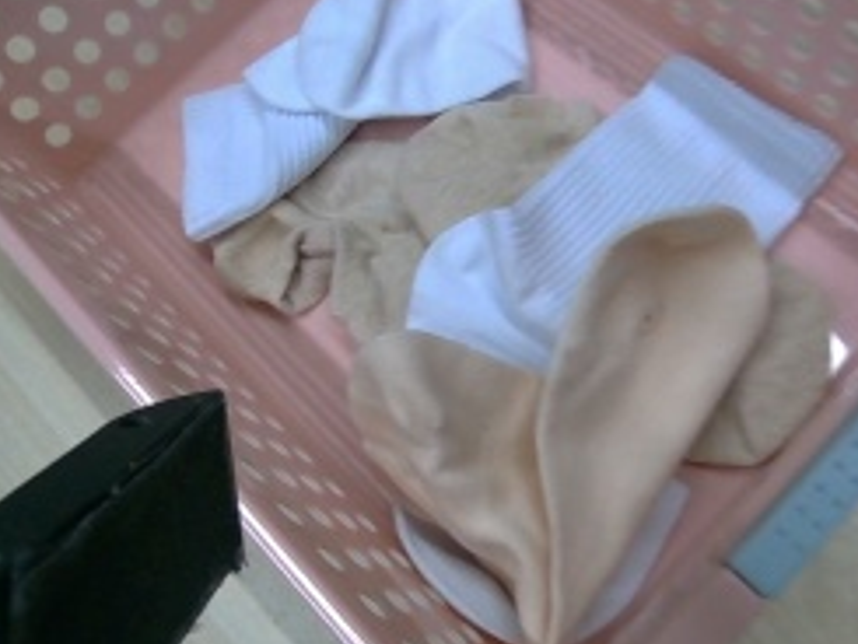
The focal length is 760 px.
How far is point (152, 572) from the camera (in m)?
0.071
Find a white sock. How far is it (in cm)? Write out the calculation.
Pixel: (407, 47)
Endpoints: (299, 35), (523, 35)
Apparent size = 523 - 299 = 224 px
Actual size ~ 8.1 cm
Distance from the camera = focal length * actual size / apparent size = 760 * 8.1 / 224 = 27.5 cm
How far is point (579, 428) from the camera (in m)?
0.203
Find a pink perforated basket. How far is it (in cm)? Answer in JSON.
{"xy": [33, 57], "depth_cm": 25.8}
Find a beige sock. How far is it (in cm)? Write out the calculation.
Pixel: (534, 463)
Endpoints: (436, 520), (765, 259)
Apparent size = sqrt((765 - 436)**2 + (520 - 259)**2) = 420 px
Actual size ~ 11.9 cm
Distance from the camera = focal length * actual size / apparent size = 760 * 11.9 / 420 = 21.5 cm
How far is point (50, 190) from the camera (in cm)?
26.4
